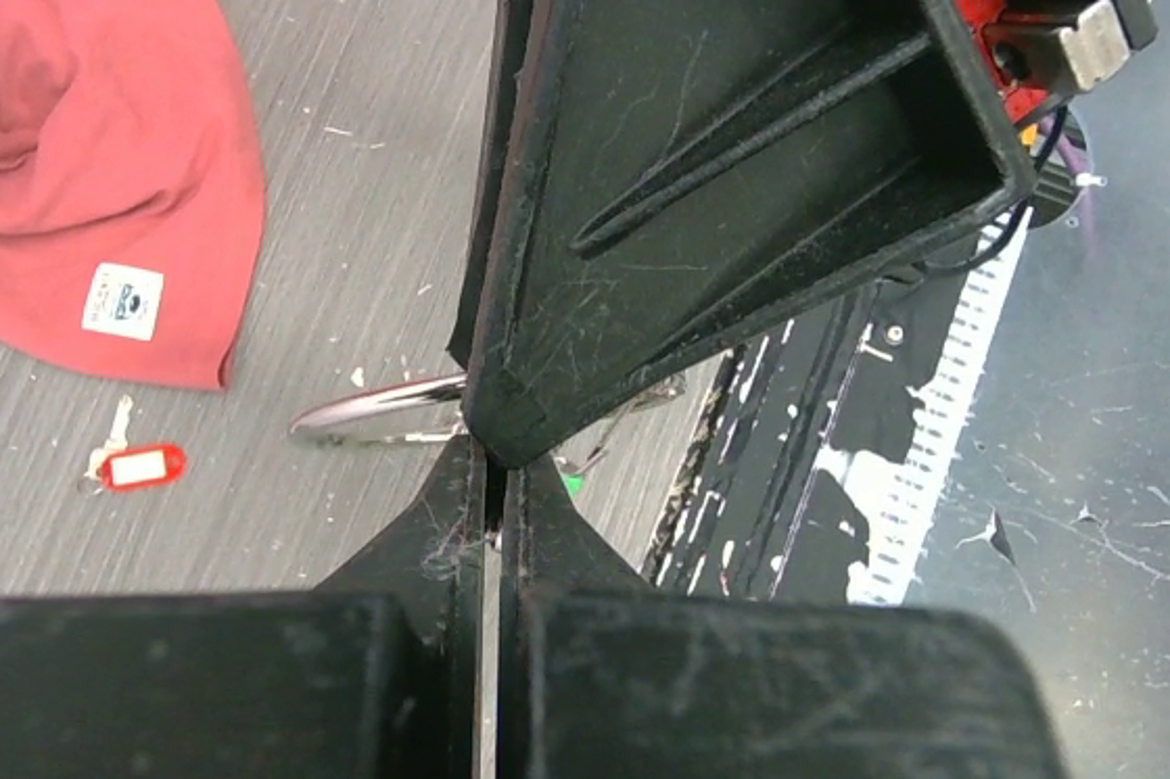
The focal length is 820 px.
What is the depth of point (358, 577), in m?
0.083
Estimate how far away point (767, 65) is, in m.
0.104
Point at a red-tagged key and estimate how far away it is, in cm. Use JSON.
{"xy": [141, 466], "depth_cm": 47.0}
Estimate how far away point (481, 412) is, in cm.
12.2
